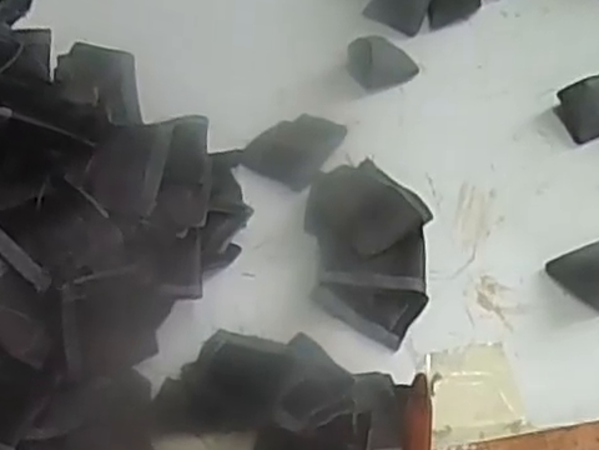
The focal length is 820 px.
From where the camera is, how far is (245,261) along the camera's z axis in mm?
462

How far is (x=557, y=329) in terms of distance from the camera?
42.0 centimetres

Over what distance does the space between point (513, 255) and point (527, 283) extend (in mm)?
19

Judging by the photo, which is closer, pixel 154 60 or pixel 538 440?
pixel 538 440

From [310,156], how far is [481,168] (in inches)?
4.05

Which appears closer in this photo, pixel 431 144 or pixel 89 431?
pixel 89 431

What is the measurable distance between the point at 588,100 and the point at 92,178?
296 mm

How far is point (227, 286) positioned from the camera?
1.483ft

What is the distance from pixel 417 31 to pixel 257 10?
0.399 ft

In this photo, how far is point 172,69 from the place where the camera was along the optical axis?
0.562m

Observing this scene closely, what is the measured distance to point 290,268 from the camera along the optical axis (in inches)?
17.85

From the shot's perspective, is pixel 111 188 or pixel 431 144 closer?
pixel 111 188

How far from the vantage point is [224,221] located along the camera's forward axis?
0.441 m

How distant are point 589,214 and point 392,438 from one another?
184mm

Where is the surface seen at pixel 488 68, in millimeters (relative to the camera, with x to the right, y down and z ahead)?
(126, -104, 546)

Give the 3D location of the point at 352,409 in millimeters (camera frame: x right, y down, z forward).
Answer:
(25, 86, 383)

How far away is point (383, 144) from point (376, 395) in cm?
17.3

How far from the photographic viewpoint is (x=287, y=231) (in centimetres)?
46.9

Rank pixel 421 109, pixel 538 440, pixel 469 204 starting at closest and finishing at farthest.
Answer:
pixel 538 440 → pixel 469 204 → pixel 421 109

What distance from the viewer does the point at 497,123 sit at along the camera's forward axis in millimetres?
513

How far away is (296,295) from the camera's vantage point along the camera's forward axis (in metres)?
0.440

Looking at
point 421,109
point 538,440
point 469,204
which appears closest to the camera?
point 538,440

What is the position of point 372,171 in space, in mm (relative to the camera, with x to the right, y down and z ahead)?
(41, -30, 462)
